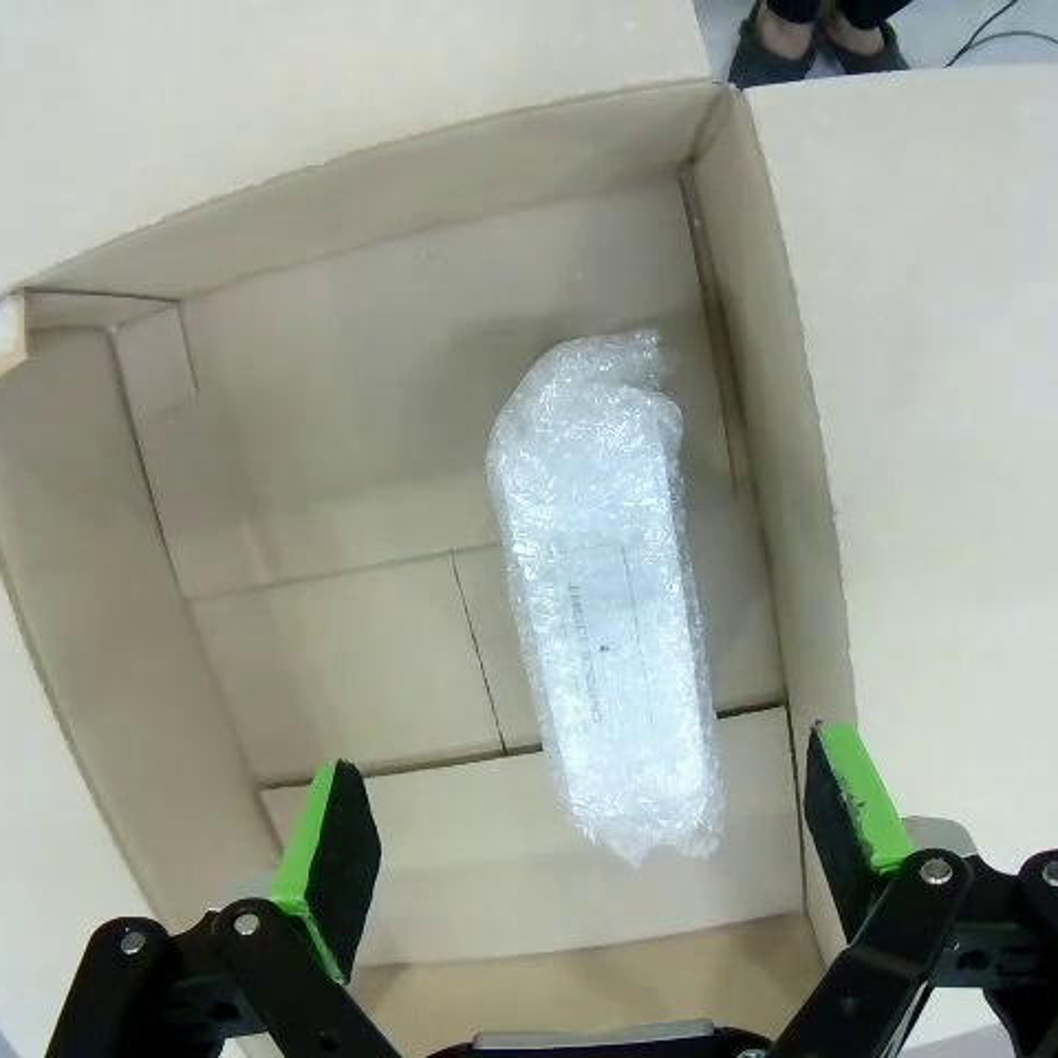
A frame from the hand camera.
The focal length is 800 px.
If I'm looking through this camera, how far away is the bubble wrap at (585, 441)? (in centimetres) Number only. 21.8
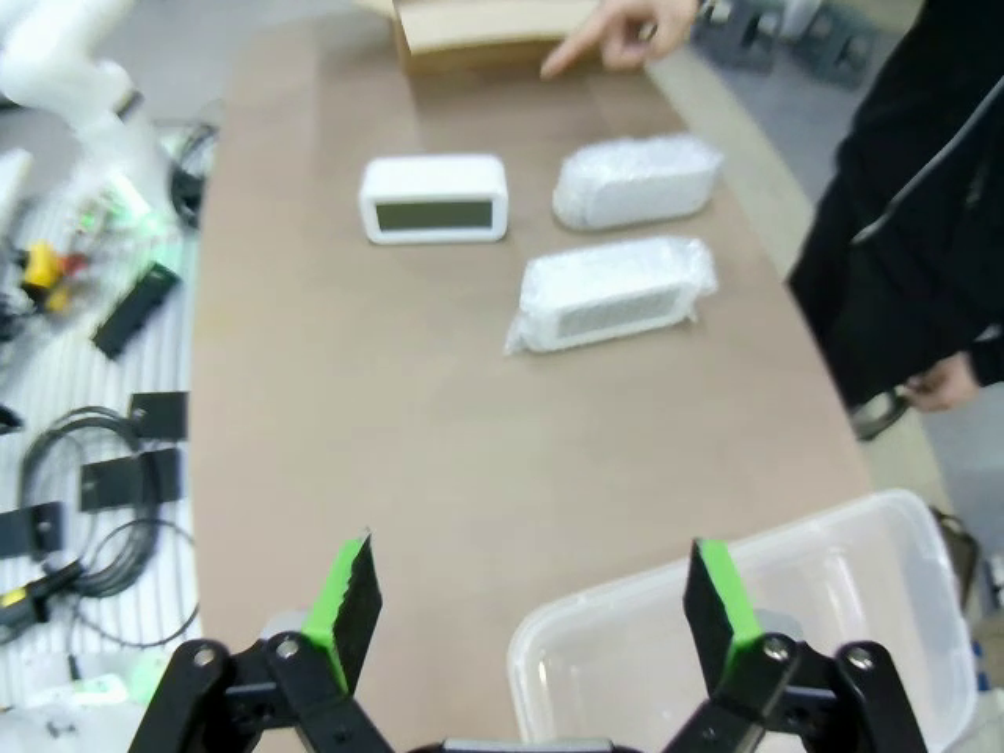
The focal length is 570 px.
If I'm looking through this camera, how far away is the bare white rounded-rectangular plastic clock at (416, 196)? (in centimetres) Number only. 48.4
